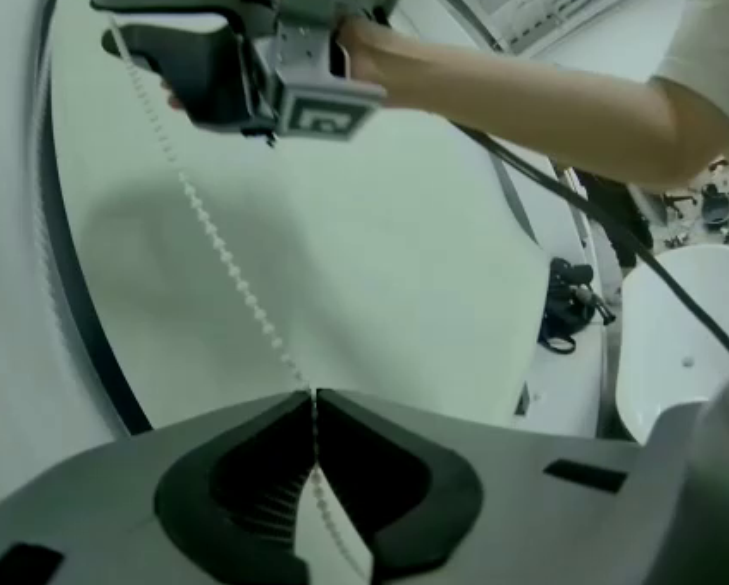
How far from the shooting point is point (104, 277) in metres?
0.138

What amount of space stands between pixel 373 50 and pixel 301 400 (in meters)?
0.193

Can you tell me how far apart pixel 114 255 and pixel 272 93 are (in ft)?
0.578

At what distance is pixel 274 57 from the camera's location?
3.51 inches

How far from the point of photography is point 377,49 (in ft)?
0.392

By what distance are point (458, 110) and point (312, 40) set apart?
11.2 cm

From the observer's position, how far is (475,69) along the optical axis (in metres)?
0.135

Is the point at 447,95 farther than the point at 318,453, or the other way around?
the point at 447,95

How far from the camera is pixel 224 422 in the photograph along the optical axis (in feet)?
0.242

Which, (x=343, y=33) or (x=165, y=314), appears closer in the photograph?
(x=343, y=33)

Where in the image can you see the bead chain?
(212, 229)

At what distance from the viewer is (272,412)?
0.283 ft

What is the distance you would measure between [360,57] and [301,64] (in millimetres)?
50

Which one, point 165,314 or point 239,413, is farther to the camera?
point 165,314

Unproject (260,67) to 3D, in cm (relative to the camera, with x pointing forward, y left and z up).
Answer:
(9.5, 4.8, 11.4)

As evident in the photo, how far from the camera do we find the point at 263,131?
153mm

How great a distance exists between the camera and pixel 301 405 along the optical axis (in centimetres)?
9.6

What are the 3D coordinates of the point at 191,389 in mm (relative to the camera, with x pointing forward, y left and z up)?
(178, 138, -85)
